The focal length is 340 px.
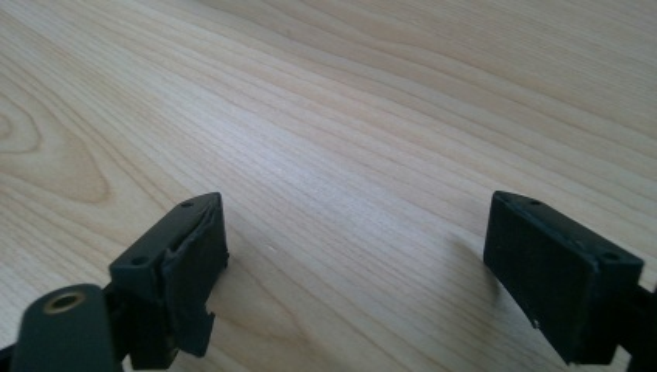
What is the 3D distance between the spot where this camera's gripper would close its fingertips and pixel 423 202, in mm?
24

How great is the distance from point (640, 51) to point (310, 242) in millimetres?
171

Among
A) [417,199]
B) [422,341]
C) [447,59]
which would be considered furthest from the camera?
[447,59]

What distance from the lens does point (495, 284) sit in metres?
0.101

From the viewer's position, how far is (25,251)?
0.103 metres

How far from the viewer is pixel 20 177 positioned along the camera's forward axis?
0.379 feet

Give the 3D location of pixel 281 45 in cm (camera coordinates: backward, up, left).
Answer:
(-15.0, 6.2, 2.1)

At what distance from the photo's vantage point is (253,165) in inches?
4.72

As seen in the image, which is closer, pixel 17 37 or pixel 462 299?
pixel 462 299

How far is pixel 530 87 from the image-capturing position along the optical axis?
14.0cm

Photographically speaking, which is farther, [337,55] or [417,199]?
[337,55]

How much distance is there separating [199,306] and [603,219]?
12.7cm

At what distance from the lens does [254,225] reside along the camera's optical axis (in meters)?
0.109

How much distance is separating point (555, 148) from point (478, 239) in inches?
2.03

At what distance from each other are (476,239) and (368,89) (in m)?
0.071

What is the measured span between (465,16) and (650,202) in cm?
10.9

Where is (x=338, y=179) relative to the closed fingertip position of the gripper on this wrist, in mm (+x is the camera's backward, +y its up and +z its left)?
(-5, 9, 5)

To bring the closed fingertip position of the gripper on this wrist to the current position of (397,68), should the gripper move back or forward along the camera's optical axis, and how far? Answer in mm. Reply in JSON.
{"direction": "forward", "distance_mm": 31}

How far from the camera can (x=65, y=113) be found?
5.07 inches

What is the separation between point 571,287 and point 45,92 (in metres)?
0.182

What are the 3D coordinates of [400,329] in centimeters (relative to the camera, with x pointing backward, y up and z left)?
(-9.5, -4.1, -2.1)

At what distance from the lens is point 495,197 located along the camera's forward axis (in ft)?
0.274

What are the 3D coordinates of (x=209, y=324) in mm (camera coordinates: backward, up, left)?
(-93, -38, 33)

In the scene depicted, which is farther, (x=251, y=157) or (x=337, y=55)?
(x=337, y=55)

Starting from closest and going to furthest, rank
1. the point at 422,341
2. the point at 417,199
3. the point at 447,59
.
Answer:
the point at 422,341 → the point at 417,199 → the point at 447,59

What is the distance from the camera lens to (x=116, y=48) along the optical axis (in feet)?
0.481

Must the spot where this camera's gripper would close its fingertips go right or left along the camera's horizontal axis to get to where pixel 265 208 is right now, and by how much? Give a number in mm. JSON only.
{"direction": "left", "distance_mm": 29}
